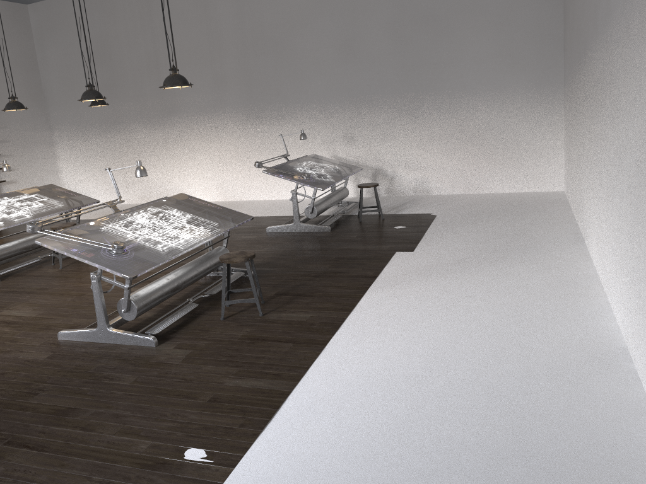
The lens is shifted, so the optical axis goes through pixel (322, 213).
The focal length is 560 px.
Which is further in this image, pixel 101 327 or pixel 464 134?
pixel 464 134

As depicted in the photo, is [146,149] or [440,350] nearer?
[440,350]

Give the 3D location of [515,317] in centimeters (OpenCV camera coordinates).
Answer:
(149, 81, 432)

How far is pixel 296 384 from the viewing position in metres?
3.60

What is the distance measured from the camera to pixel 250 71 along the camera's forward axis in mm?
10459

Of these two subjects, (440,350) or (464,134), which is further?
(464,134)

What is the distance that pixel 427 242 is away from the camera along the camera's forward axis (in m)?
6.71

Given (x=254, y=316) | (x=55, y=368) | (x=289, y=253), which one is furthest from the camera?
(x=289, y=253)

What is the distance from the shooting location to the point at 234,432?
312 centimetres

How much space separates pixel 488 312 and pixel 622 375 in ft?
4.03

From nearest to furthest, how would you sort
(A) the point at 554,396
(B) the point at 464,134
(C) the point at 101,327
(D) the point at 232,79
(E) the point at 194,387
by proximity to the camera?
(A) the point at 554,396 < (E) the point at 194,387 < (C) the point at 101,327 < (B) the point at 464,134 < (D) the point at 232,79

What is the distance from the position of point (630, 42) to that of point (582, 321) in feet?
6.54

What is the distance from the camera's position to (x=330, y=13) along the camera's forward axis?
9741mm

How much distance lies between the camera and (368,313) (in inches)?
184

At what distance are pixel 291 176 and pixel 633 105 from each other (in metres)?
4.99

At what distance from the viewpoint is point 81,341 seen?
4.63m

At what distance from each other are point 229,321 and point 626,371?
2987 millimetres

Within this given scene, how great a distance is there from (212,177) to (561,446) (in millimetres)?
9296

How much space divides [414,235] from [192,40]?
6270 millimetres

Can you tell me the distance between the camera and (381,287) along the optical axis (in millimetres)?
5287

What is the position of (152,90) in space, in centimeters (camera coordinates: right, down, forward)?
(-342, -246, 1123)

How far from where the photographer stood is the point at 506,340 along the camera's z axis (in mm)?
3948

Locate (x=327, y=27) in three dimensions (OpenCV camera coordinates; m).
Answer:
(0.08, -3.26, 9.81)
